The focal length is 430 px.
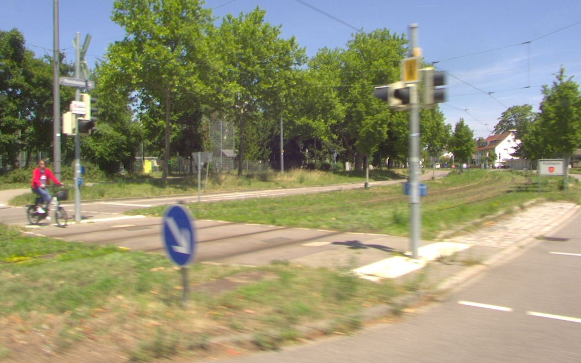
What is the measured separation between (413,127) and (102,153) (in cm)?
2387

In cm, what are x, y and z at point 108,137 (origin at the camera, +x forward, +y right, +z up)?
(3306, -1453, 338)

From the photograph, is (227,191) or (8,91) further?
(8,91)

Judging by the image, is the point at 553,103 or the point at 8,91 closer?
the point at 553,103

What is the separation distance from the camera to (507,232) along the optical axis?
410 inches

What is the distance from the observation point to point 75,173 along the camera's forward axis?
101 ft

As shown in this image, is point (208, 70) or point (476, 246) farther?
point (208, 70)

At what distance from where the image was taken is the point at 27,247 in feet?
25.8

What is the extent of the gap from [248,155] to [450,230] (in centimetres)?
4076

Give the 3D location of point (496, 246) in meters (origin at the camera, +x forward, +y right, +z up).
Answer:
(8.57, 3.96, -1.20)

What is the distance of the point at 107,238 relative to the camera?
9.24m

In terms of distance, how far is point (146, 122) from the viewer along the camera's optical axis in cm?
3821

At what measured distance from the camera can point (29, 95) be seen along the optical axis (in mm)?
31698

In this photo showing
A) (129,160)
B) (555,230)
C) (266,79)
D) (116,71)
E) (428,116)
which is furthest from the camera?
(129,160)

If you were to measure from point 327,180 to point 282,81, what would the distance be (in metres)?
12.0

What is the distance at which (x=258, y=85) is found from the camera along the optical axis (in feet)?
105

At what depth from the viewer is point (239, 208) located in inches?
596

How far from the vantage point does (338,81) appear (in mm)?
43869

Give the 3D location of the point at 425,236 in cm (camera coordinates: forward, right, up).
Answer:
(932, 287, -110)

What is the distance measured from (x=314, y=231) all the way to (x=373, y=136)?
16.1 m

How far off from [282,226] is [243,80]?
25.2 m

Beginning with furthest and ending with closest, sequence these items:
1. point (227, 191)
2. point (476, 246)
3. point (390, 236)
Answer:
1. point (227, 191)
2. point (390, 236)
3. point (476, 246)

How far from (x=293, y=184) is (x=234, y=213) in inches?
822
